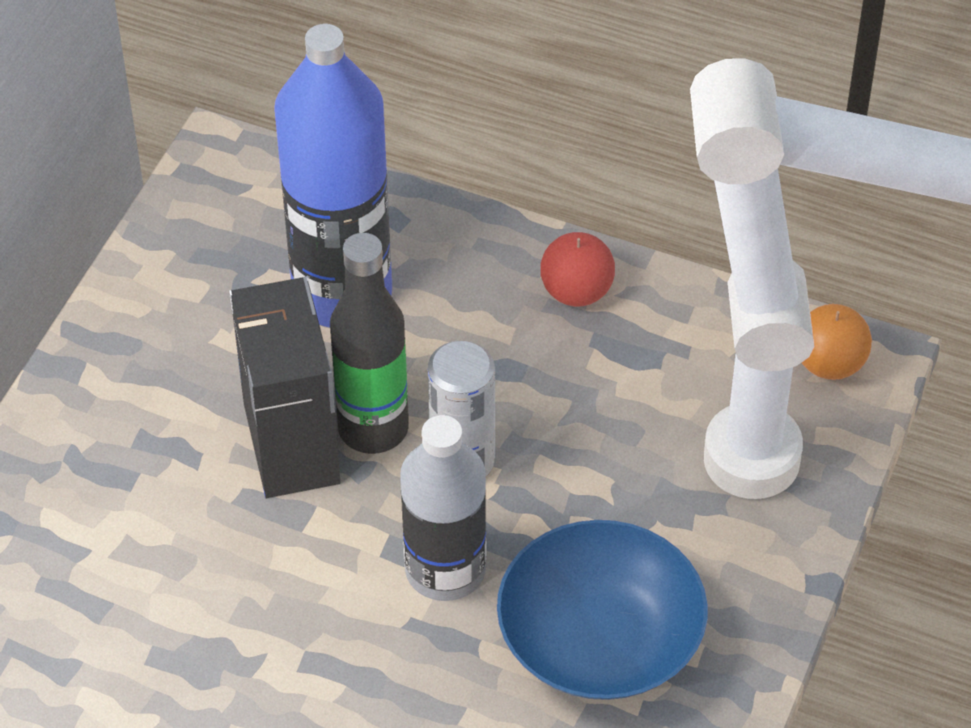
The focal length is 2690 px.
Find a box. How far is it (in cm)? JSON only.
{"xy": [286, 387], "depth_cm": 211.1}
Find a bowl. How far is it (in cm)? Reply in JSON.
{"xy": [602, 609], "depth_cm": 215.0}
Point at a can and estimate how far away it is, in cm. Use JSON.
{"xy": [465, 393], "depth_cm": 212.6}
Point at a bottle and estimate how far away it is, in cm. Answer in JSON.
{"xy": [331, 166], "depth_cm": 216.6}
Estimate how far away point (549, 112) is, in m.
3.606
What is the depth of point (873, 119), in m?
1.937
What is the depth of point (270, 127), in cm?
359.1
